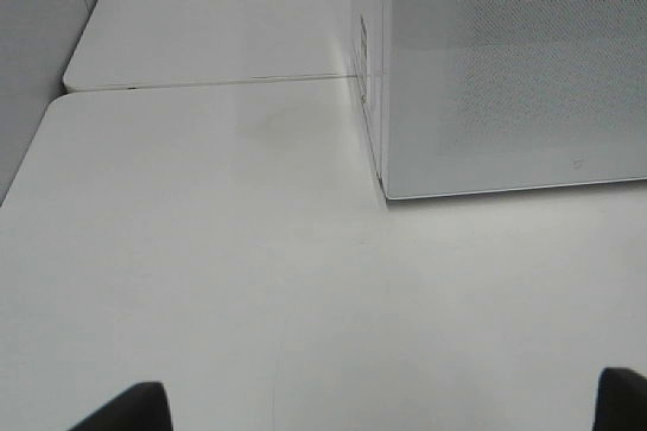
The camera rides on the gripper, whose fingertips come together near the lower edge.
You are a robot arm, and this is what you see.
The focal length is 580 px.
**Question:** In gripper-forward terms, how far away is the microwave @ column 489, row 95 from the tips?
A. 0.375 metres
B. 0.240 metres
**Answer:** A

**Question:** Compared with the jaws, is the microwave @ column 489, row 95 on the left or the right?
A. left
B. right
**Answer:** B

